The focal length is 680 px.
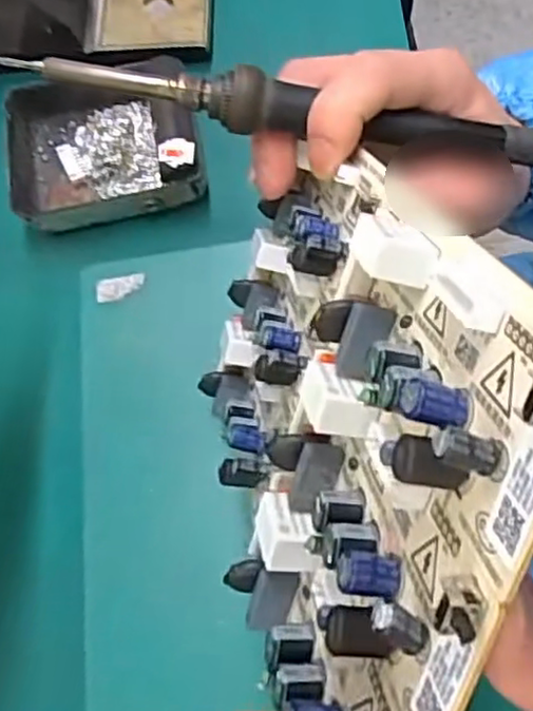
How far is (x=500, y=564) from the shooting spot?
0.123 metres

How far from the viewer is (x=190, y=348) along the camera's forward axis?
1.186 ft

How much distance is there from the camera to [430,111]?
22.9 cm

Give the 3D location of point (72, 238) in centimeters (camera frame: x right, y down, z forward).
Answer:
(-9.7, -6.4, 36.9)

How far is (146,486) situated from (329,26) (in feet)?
1.004

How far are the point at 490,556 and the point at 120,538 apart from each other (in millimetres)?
250

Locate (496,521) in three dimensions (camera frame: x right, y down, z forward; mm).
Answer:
(42, 29, 126)

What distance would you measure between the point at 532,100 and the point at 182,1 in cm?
23.1

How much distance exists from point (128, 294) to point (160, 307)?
0.017m

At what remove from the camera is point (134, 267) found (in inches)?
14.12

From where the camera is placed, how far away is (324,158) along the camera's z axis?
0.217 m

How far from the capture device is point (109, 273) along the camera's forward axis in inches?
14.17

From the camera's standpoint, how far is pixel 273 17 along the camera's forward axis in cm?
42.7

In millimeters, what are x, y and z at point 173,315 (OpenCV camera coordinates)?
(-44, -23, 359)

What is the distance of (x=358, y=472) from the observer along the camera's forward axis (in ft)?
0.608

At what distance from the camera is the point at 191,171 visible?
0.340m
